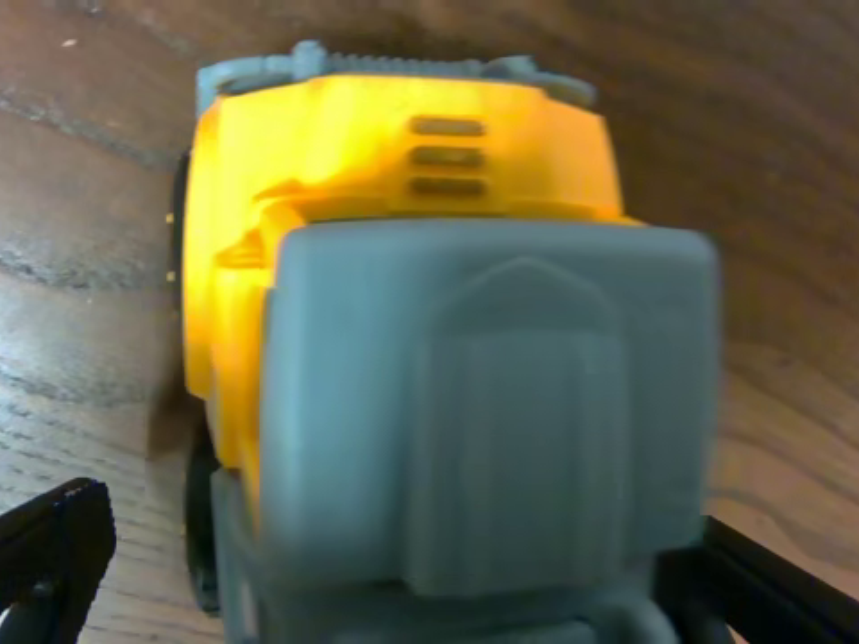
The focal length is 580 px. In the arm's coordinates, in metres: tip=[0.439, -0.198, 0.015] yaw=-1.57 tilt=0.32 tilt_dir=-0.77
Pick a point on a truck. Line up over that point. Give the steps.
Truck: pixel (426, 358)
Spot straight below the gripper: (341, 467)
Offset right in the picture ~ -0.005 m, ignoring height (the point only appears right of the landing spot because of the viewpoint)
Offset up in the picture ~ 0.041 m
Picture right, in the arm's axes = (cos(yaw), sin(yaw)) = (cos(-1.57), sin(-1.57)) = (0.001, -1.000)
Picture up, in the arm's axes = (-sin(yaw), cos(yaw)) = (1.000, 0.001)
Move = offset right * picture right + offset up * picture up = -0.005 * (0.001, -1.000) + 0.041 * (1.000, 0.001) = (0.041, 0.005) m
Goal = tip + move = (0.439, -0.198) + (0.041, 0.005) = (0.480, -0.193) m
Length of the move = sqrt(0.041**2 + 0.005**2) = 0.041 m
Already lined up (within 0.02 m)? 0.041 >= 0.02, so no
